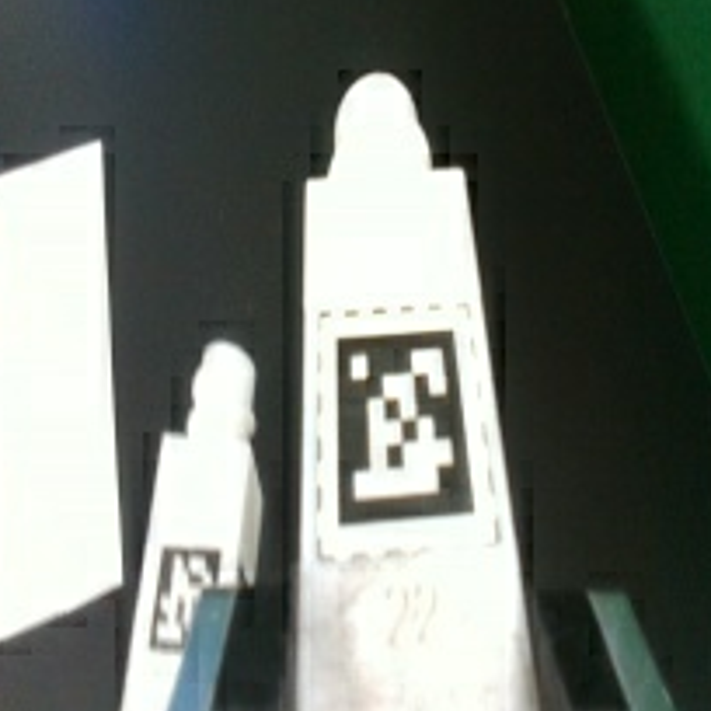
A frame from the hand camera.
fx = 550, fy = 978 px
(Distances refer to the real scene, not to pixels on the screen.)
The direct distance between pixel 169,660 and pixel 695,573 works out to 196 mm.
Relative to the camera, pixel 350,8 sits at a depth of 300 mm.
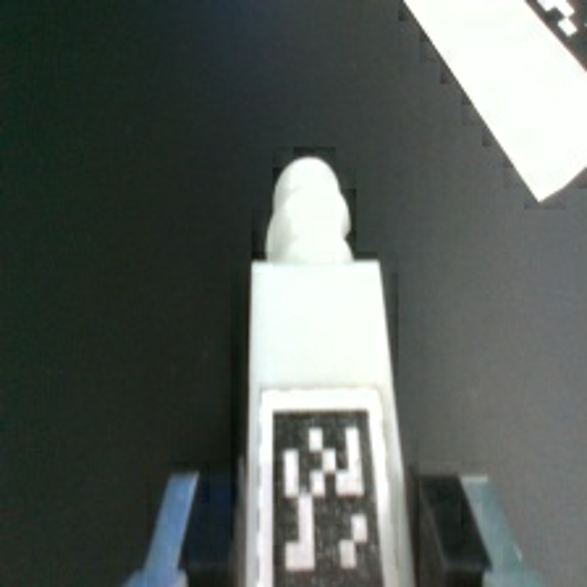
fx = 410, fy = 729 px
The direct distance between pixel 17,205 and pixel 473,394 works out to 155 mm.
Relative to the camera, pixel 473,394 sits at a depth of 124 mm.
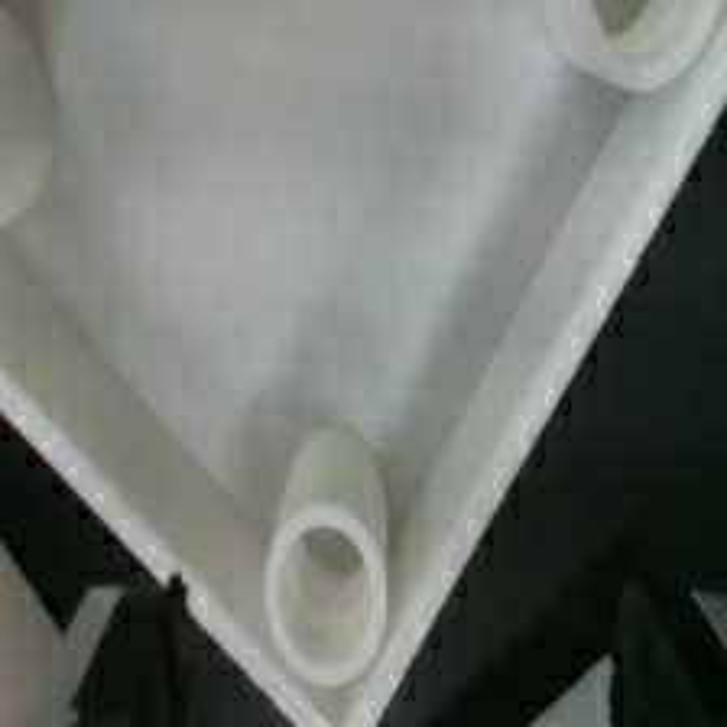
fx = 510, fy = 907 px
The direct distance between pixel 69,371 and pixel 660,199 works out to 150 mm.
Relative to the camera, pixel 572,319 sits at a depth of 117 mm.
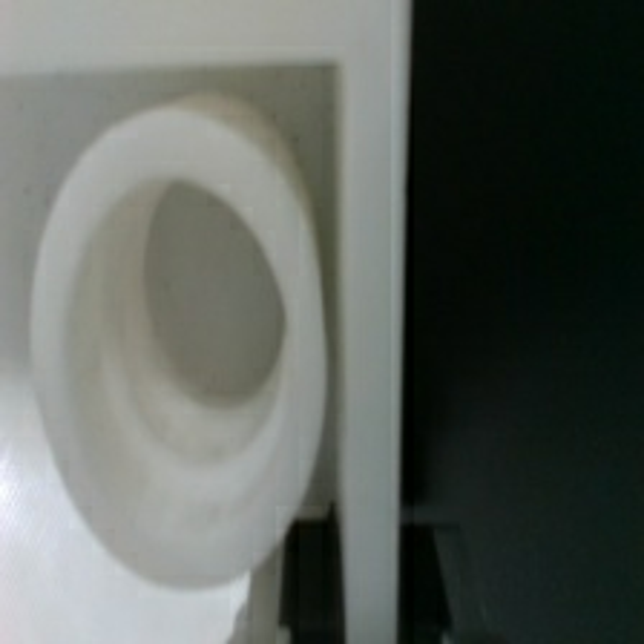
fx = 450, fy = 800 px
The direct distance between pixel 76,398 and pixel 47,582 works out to 44 mm.
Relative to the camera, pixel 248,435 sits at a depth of 66 mm.
